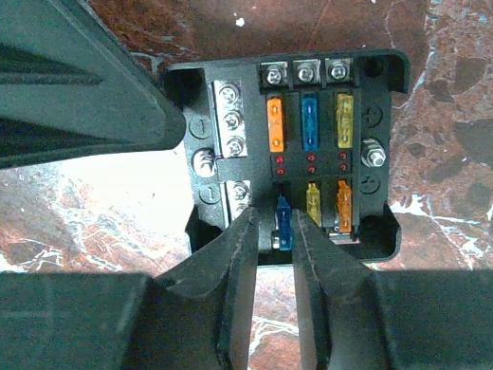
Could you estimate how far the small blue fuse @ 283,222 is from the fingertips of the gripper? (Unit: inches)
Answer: Approx. 0.3 inches
